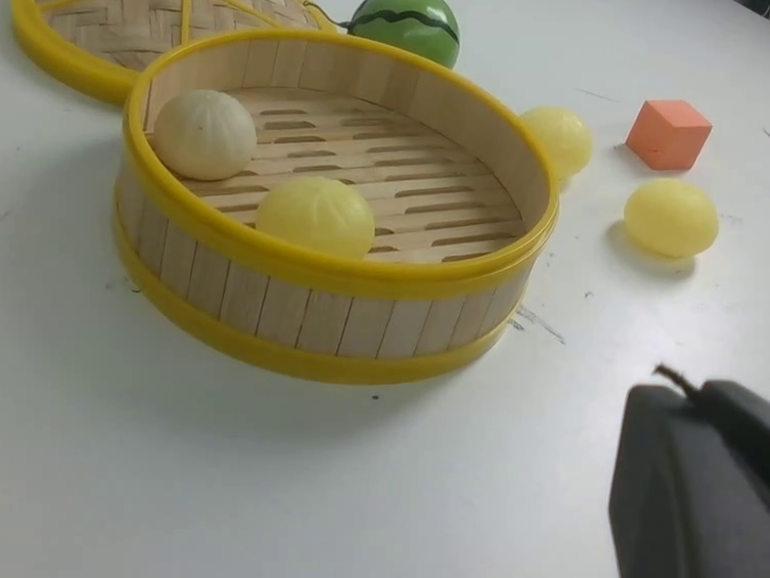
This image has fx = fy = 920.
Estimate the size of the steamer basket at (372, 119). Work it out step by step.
Actual span ≈ 20.0 cm
Edge pixels: (117, 180), (549, 234)
Span in pixels = sqrt((549 - 117)^2 + (234 - 180)^2) = 435 px
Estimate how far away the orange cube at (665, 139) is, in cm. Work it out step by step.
Actual span ≈ 5.1 cm
Edge pixels: (652, 168), (685, 101)
Span in pixels = sqrt((685 - 652)^2 + (168 - 101)^2) = 75 px
Depth = focal length * actual span / span in pixels = 920 * 5.1 / 75 = 62.6 cm
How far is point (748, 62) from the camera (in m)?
0.83
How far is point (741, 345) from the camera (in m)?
0.49
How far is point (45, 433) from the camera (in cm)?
35.5
